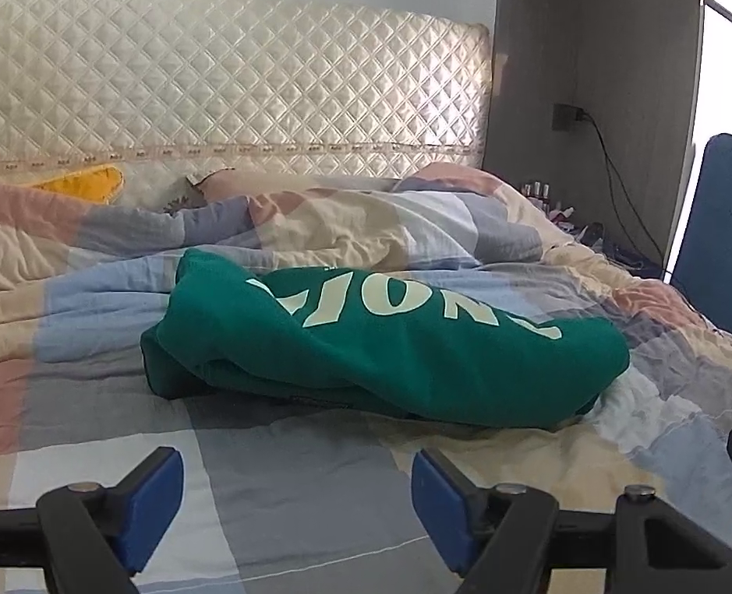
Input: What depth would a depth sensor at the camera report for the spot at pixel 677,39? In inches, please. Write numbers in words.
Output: Fifty-five inches
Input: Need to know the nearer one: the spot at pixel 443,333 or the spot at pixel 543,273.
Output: The spot at pixel 443,333
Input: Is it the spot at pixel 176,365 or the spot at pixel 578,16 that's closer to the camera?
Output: The spot at pixel 176,365
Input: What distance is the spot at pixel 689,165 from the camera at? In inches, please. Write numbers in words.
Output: Fifty-eight inches
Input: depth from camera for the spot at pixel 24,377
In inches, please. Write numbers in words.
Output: Twenty-three inches
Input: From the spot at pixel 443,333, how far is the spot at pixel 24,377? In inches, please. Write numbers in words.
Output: Eighteen inches
